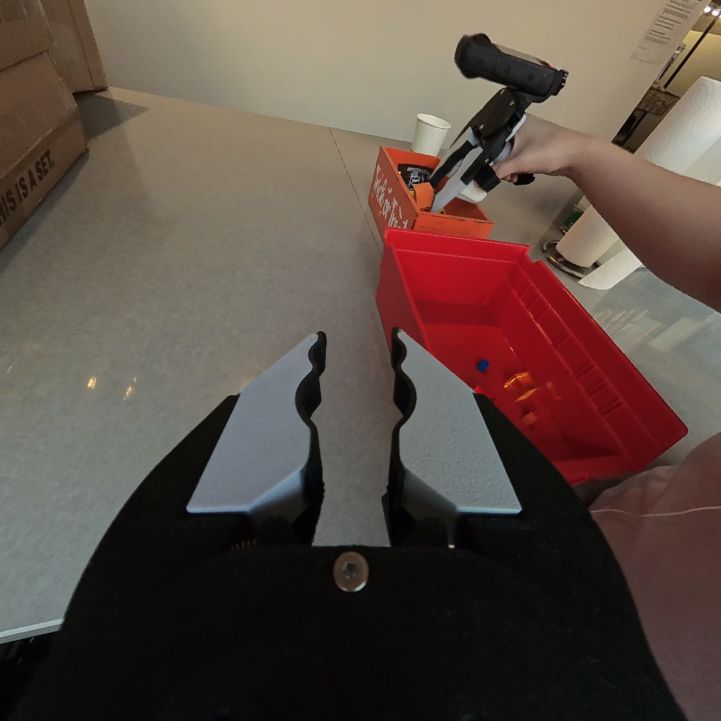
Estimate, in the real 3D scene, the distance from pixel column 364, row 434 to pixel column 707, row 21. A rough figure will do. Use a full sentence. A straight line from pixel column 364, row 434 to pixel column 707, row 21 would be 426 cm long.
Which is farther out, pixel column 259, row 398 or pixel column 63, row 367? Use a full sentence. Between pixel column 259, row 398 and pixel column 63, row 367, the object deeper in the scene is pixel column 63, row 367.
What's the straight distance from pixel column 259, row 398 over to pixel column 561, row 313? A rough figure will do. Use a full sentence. The segment joining pixel column 259, row 398 and pixel column 561, row 313 has a length of 39 cm.
